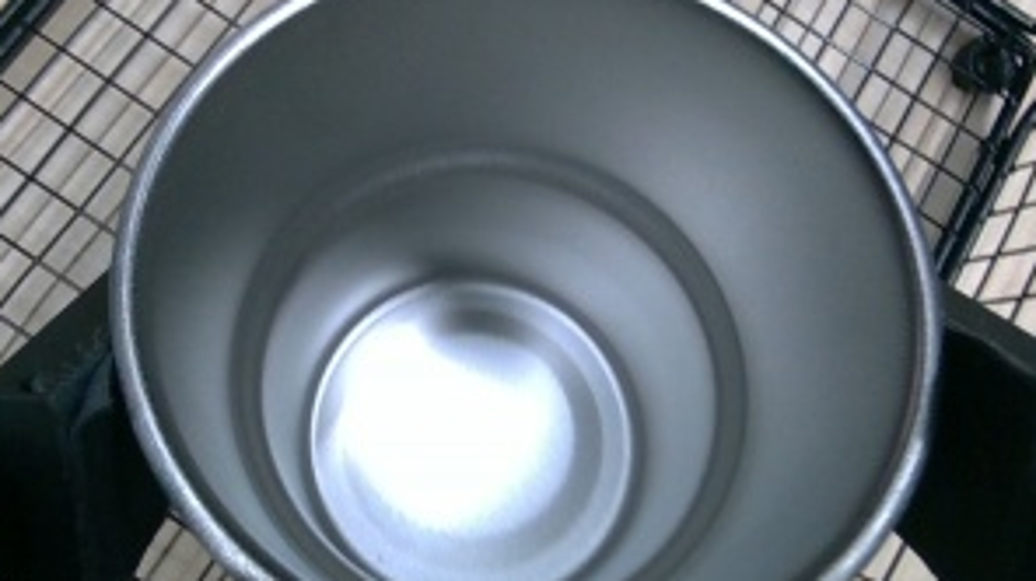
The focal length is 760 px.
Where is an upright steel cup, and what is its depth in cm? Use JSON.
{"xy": [519, 337], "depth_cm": 11.5}
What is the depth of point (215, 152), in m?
0.074
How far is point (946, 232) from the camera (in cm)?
18.0
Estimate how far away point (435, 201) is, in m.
0.104
